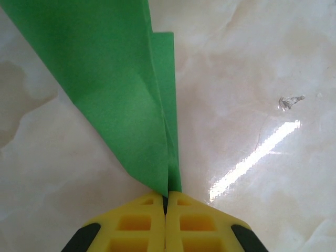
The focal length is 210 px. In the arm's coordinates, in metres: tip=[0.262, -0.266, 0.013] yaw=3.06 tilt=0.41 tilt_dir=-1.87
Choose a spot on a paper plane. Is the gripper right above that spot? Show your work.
Paper plane: pixel (121, 94)
Going straight down, the gripper lands at: (166, 201)
Error right in the image ≈ -0.020 m
Error up in the image ≈ 0.049 m
Image right, in the arm's axes = (cos(yaw), sin(yaw)) = (cos(3.06), sin(3.06)) = (-0.997, 0.082)
Image up, in the arm's axes = (-sin(yaw), cos(yaw)) = (-0.082, -0.997)
Move = error right × image right + error up × image up = -0.020 × (-0.997, 0.082) + 0.049 × (-0.082, -0.997) = (0.016, -0.050) m
New position = tip + move = (0.262, -0.266) + (0.016, -0.050) = (0.278, -0.316) m
Distance to move = √(0.016² + (-0.050)²) = 0.052 m
Lined up (within 0.02 m)? 0.052 ≥ 0.02, so no
